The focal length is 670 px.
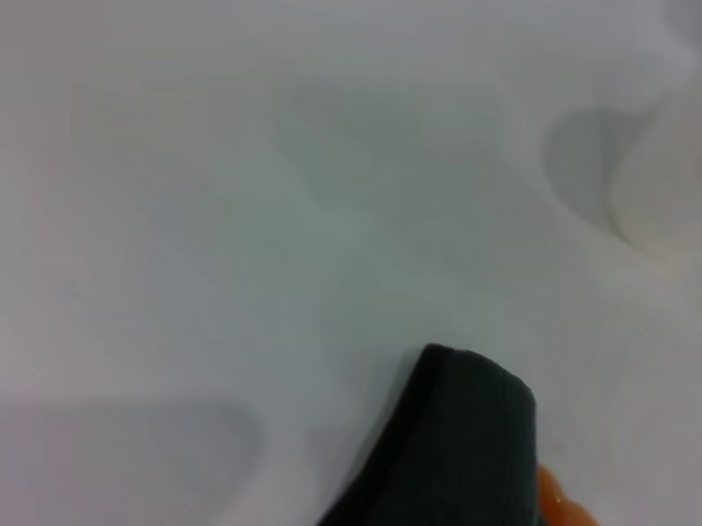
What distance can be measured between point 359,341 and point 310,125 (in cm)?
9.5

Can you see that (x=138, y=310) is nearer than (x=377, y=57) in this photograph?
Yes

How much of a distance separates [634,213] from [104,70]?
0.220 m

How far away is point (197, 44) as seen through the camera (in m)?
0.282

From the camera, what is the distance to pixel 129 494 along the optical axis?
0.650 ft

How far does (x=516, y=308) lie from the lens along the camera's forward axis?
256 mm

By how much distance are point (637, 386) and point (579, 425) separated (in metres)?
0.031

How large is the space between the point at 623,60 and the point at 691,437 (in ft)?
0.617

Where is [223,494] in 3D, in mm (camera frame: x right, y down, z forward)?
(-36, 69, 204)

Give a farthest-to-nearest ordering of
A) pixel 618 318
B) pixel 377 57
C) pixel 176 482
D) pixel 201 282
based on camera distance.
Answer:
pixel 377 57 → pixel 618 318 → pixel 201 282 → pixel 176 482

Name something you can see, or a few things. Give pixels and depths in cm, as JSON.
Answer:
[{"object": "stain", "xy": [556, 502], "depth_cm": 22.5}]

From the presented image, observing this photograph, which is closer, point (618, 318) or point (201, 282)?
point (201, 282)

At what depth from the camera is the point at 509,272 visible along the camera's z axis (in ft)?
0.864

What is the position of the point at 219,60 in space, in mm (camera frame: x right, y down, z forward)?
(-52, -86, 281)

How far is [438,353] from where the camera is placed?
239 millimetres

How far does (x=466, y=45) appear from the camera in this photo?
0.317 m

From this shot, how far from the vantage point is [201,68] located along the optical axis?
0.277m

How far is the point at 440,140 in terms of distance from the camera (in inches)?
11.29
